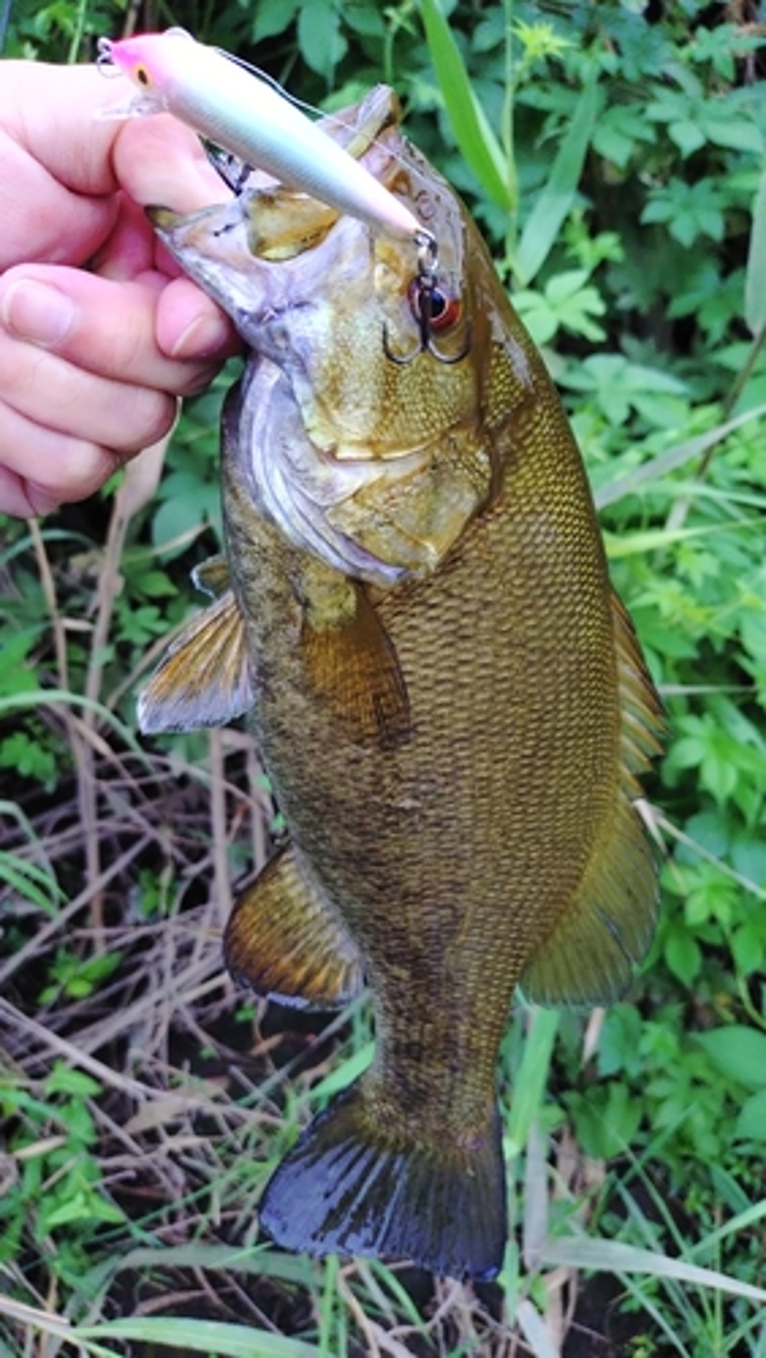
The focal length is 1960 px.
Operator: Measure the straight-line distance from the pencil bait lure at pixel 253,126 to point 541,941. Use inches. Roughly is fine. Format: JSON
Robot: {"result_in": 12}
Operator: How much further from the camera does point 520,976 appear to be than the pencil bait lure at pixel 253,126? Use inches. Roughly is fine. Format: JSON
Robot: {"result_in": 8}
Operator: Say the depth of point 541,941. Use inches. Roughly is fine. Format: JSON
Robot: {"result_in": 26}
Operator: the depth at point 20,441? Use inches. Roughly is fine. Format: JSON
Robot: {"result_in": 23}
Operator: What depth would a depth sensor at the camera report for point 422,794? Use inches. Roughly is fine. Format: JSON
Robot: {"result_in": 23}
